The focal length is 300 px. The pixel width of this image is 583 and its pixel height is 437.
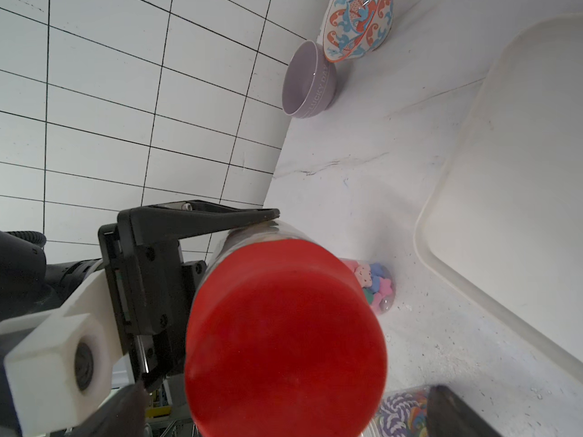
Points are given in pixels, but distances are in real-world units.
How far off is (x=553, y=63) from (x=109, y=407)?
0.35 meters

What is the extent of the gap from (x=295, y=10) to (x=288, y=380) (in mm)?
678

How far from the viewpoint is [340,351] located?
8.5 cm

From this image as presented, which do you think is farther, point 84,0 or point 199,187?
point 199,187

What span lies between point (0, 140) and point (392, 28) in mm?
652

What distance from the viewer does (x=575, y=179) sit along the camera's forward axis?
9.09 inches

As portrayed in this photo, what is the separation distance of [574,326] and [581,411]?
5.5 cm

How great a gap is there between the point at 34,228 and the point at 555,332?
79.2cm

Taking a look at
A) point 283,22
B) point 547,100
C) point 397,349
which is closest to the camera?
point 547,100

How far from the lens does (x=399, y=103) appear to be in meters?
0.40

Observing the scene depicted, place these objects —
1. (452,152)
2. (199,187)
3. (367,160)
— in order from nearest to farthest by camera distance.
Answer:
(452,152) < (367,160) < (199,187)

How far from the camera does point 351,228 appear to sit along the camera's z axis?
17.53 inches

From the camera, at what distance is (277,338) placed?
0.269 feet

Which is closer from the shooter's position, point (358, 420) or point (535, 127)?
point (358, 420)

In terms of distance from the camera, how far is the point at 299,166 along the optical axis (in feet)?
1.98

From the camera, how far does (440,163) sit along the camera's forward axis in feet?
1.10

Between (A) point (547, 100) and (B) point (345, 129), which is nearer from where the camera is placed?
(A) point (547, 100)

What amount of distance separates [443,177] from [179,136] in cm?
50.5

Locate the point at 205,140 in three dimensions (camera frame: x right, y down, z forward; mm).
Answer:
(-184, -154, 647)

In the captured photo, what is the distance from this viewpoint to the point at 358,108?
1.539 ft

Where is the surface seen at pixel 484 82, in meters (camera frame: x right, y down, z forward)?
(0.183, -0.120, 0.295)

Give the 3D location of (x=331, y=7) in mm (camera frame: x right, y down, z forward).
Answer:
(60, -298, 472)

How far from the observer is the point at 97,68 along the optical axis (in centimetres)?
52.3
